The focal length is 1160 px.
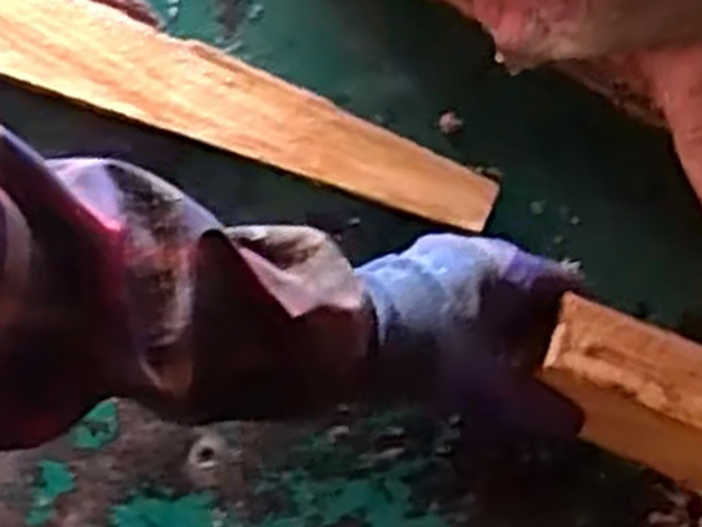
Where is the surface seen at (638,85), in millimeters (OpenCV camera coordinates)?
(150, -93, 618)

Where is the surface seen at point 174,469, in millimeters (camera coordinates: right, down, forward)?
(-87, 101, 560)

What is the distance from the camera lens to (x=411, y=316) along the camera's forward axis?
48.4cm

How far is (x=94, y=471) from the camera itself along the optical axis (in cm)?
55.6

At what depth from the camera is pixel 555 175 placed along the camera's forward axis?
66.1cm

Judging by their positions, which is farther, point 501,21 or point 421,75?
point 421,75

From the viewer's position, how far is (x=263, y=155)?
24.58 inches

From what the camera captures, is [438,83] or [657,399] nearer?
[657,399]

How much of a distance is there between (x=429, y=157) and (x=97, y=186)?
0.24 meters

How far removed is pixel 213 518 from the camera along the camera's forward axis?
1.817ft

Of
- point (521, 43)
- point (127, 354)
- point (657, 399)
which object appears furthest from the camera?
point (521, 43)

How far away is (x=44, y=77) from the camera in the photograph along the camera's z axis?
2.045 ft

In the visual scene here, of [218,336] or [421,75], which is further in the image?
[421,75]

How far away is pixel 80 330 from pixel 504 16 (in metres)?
0.27

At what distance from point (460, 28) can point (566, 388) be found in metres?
0.25

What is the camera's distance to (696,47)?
0.49 meters

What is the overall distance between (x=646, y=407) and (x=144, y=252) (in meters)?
0.22

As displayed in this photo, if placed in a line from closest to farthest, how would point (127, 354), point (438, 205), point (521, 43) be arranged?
point (127, 354)
point (521, 43)
point (438, 205)

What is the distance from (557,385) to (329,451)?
0.13m

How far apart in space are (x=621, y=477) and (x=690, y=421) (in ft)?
0.33

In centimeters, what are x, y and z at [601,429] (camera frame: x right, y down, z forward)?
(11.2, 7.5, 52.8)

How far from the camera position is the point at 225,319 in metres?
0.43

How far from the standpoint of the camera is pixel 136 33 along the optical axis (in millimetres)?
641
